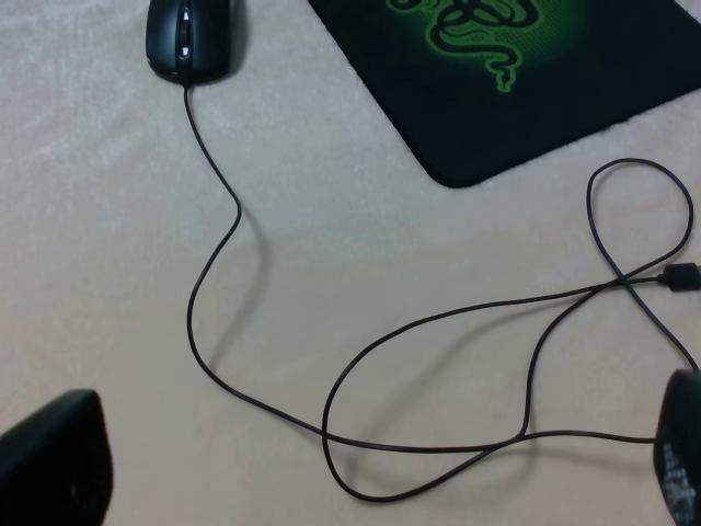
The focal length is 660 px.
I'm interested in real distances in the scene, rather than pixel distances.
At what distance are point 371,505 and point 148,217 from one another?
0.214 meters

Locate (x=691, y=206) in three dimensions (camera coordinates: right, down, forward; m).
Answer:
(0.208, -0.032, 0.410)

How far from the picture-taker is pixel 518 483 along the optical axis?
1.070ft

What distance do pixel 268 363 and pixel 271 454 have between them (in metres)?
0.048

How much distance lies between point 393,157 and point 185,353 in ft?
0.590

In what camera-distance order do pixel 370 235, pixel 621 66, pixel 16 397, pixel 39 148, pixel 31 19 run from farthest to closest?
pixel 31 19
pixel 621 66
pixel 39 148
pixel 370 235
pixel 16 397

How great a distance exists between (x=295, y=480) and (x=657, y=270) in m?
0.236

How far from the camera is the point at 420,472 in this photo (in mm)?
328

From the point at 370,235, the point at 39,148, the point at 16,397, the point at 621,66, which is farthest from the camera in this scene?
the point at 621,66

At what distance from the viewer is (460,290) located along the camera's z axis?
381mm

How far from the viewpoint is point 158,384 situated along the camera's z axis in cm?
35.2

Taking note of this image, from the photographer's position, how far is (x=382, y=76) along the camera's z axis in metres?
0.468

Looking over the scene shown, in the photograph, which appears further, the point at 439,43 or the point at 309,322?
the point at 439,43

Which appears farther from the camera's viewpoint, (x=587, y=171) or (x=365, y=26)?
(x=365, y=26)

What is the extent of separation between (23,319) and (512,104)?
33.1 cm

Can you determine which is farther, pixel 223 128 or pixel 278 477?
pixel 223 128

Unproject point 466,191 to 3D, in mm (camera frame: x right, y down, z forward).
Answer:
(73, -43, 417)

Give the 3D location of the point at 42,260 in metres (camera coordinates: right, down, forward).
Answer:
(-0.179, 0.001, 0.392)

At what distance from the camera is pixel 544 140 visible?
436 mm

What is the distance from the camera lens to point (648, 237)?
0.399 meters

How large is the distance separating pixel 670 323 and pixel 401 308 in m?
0.148

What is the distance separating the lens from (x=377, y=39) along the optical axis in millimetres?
486

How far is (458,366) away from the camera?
1.171ft
